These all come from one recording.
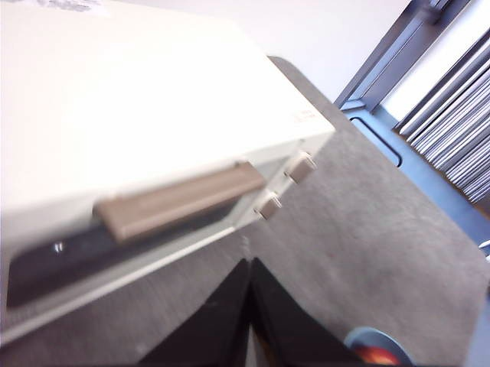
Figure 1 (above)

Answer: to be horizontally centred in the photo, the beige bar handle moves right.
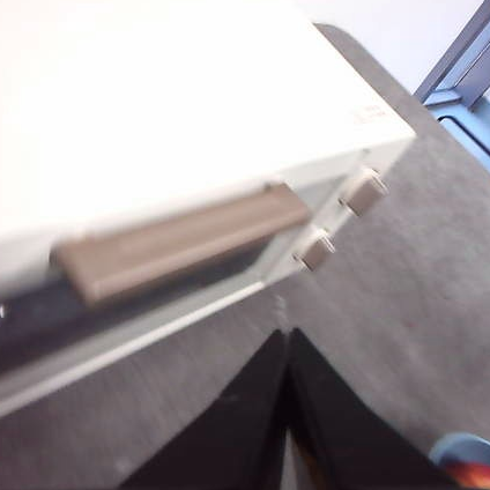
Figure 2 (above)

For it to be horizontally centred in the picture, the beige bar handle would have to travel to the right.
